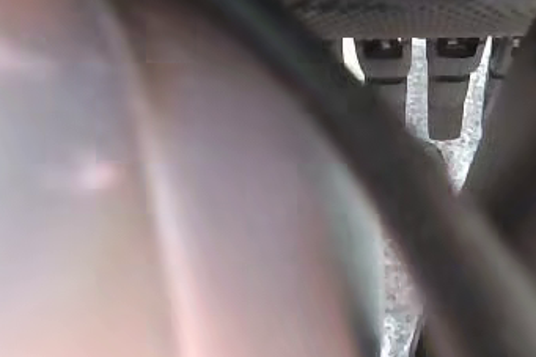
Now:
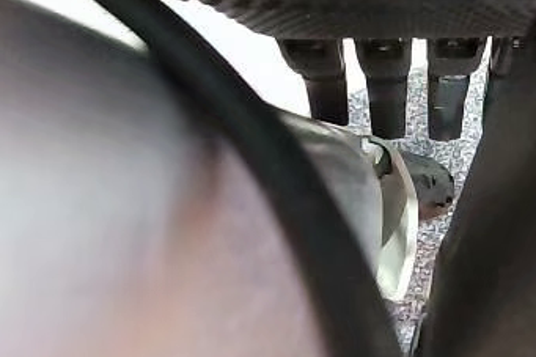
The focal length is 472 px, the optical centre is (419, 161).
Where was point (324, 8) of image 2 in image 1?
on the gripper
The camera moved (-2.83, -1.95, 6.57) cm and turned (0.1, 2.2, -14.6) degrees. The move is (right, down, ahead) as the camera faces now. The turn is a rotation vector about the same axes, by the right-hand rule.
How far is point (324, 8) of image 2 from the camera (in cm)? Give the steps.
Same point in image 1: it moves with the camera, so can't triangulate
Estimated depth ~ 7.1 cm
